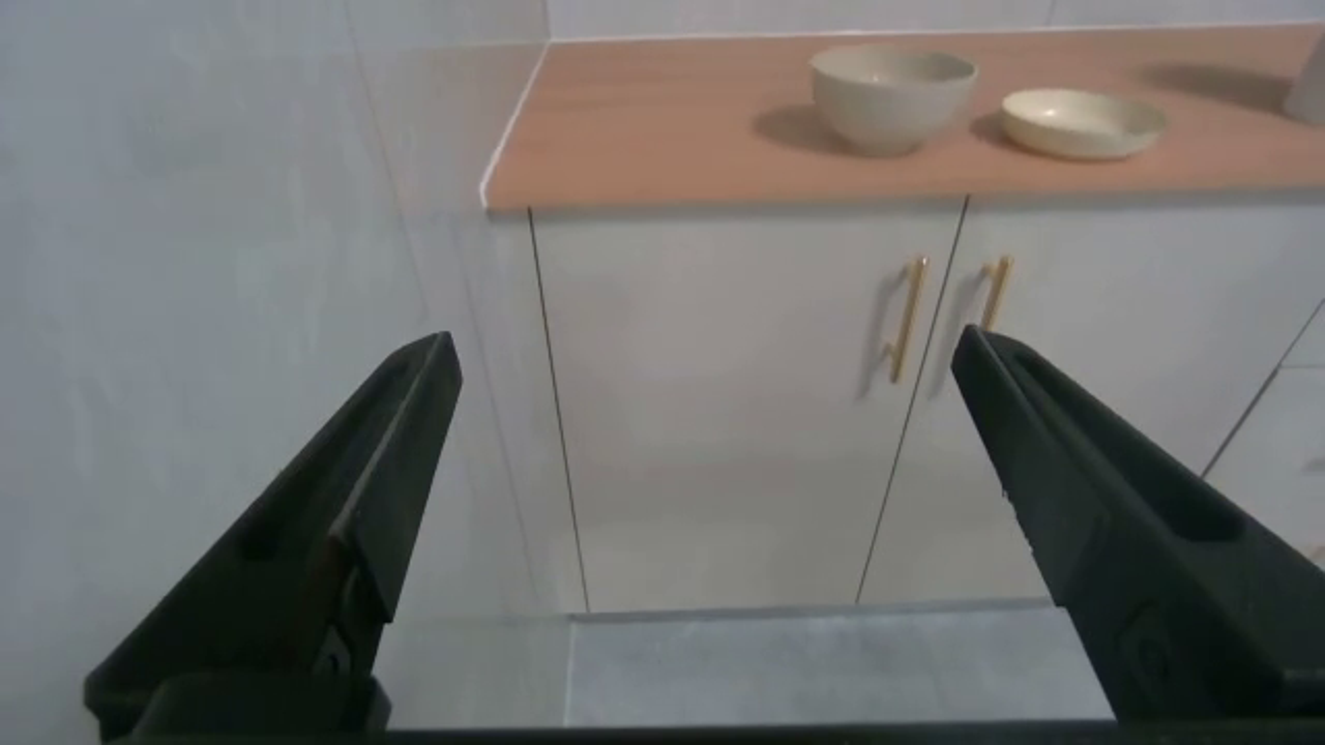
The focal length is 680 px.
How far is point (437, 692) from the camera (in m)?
0.442
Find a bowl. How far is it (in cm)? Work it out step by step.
Location: (893, 96)
Edge pixels: (813, 91), (963, 108)
Size in pixels = sqrt((963 - 813)^2 + (108 - 91)^2) = 151 px
Actual size: about 12.5 cm
Distance from the camera = focal length * actual size / size in pixels = 680 * 12.5 / 151 = 56.3 cm
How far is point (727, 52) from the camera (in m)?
0.943
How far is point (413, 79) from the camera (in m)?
0.395
